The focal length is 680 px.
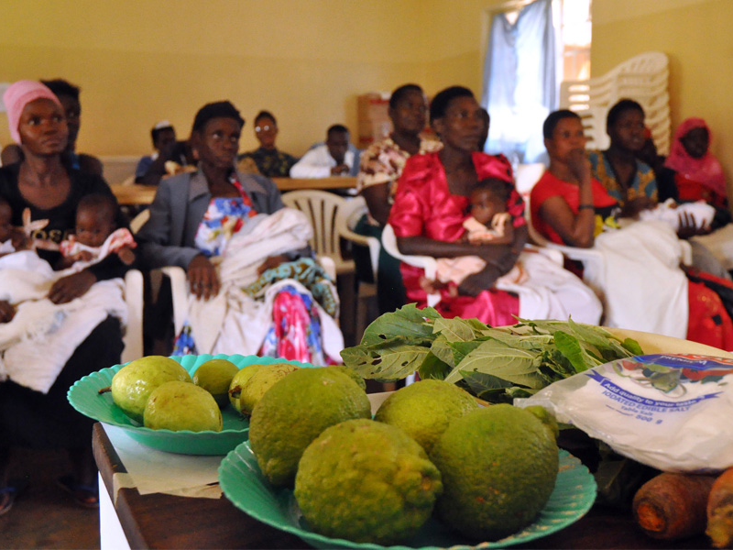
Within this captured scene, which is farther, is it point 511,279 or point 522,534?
point 511,279

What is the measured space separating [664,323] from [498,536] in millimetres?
2557

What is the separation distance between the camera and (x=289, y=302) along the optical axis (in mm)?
2519

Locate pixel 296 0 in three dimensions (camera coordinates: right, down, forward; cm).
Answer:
(-80, -312, 778)

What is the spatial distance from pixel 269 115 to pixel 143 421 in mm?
6201

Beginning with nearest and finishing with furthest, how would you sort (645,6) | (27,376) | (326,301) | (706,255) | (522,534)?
(522,534) → (27,376) → (326,301) → (706,255) → (645,6)

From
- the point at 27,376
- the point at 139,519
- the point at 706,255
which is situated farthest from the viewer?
the point at 706,255

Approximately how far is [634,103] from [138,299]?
8.62ft

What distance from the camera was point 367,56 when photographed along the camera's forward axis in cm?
827

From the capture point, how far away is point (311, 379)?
1.97 feet

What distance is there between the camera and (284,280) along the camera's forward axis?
8.42ft

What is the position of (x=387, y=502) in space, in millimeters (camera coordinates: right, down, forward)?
(15, 163, 489)

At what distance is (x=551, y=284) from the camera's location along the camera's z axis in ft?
9.20

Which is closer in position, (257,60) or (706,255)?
(706,255)

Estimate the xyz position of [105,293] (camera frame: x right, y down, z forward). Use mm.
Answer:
(-875, 63, 2309)

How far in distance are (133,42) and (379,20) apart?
9.64 ft

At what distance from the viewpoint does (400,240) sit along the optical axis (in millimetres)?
2803

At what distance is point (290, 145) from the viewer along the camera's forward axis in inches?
313

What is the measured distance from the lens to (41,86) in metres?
2.41

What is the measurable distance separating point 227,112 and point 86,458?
4.76 feet

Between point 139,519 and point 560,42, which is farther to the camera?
point 560,42

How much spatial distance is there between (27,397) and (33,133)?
2.91ft

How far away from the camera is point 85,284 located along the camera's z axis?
90.0 inches
